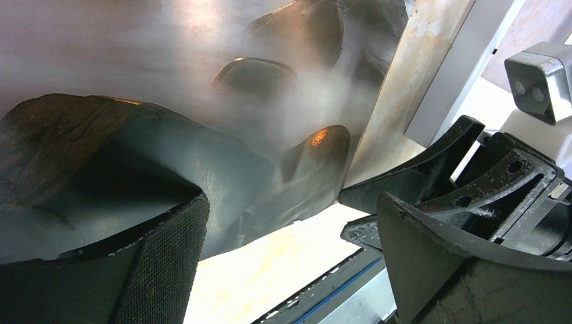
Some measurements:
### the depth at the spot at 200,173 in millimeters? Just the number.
142

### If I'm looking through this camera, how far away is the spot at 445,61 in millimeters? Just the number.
240

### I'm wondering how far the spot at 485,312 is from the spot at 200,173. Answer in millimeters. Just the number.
120

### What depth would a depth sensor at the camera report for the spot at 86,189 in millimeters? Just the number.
110

